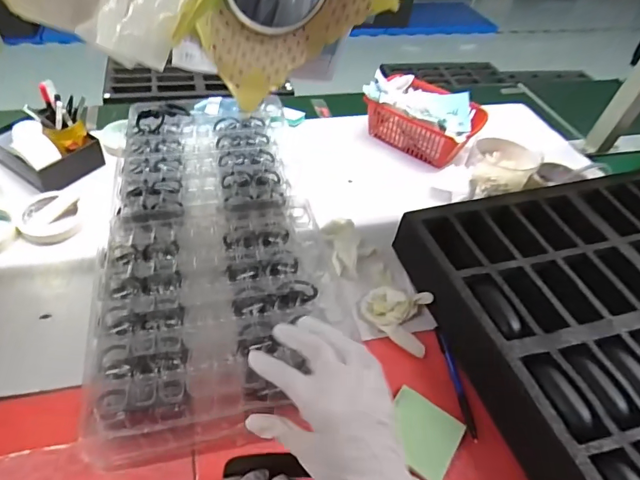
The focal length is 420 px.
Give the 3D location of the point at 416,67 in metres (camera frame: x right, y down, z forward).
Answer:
(0.363, -0.657, 1.632)

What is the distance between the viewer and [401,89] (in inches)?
35.33

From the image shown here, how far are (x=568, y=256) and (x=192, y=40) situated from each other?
1.817ft

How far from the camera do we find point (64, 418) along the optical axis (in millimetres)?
457

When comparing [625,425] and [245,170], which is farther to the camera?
[245,170]

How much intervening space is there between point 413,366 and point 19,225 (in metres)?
0.600

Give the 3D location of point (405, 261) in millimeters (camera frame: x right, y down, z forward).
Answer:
(122, 32, 619)

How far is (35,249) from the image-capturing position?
0.578 m

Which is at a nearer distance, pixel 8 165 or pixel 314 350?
pixel 314 350

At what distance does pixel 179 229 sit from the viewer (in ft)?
1.728

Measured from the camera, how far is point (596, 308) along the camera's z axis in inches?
21.31

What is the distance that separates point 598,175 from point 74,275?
87.1 cm

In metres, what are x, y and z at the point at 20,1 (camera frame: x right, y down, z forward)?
(-0.163, -0.130, 0.210)

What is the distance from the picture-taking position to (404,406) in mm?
484

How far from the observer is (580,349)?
1.633ft

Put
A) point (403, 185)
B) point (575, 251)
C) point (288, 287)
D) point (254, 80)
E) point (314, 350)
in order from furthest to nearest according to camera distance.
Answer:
1. point (403, 185)
2. point (575, 251)
3. point (288, 287)
4. point (314, 350)
5. point (254, 80)

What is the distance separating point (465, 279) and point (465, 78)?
128.0 cm

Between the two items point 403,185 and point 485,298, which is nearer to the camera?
point 485,298

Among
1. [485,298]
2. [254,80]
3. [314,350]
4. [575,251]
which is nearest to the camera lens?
[254,80]

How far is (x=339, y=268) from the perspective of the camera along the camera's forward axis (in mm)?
614

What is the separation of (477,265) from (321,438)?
1.114ft

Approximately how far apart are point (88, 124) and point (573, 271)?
88.6 centimetres

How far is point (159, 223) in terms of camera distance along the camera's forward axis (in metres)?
0.523
